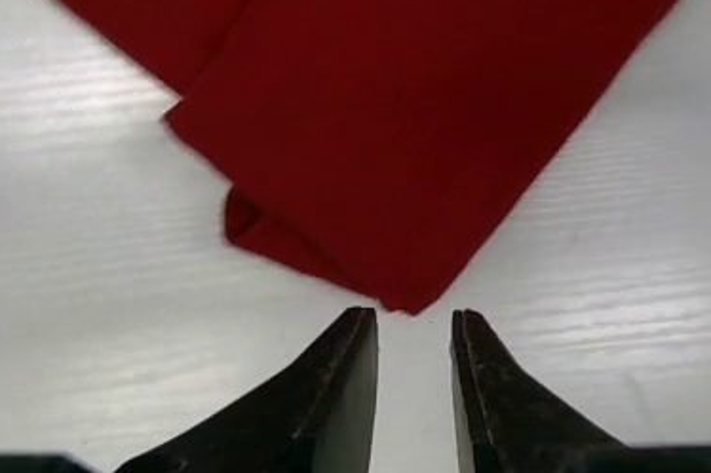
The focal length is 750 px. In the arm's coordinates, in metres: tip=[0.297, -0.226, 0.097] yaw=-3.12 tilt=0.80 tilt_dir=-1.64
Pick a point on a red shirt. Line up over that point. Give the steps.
Red shirt: at (457, 4)
Where the gripper would land: (401, 273)
Offset right in the picture ≈ 0.016 m
Offset up in the picture ≈ 0.078 m
Picture right, in the arm's axes = (cos(yaw), sin(yaw)) = (cos(-3.12), sin(-3.12)) = (-1.000, -0.022)
Picture up, in the arm's axes = (-sin(yaw), cos(yaw)) = (0.022, -1.000)
Move = offset right × picture right + offset up × picture up = 0.016 × (-1.000, -0.022) + 0.078 × (0.022, -1.000) = (-0.014, -0.078) m
Goal = tip + move = (0.297, -0.226) + (-0.014, -0.078) = (0.283, -0.304) m
Distance to move = √((-0.014)² + (-0.078)²) = 0.079 m
Already lined up (within 0.02 m)? 0.079 ≥ 0.02, so no
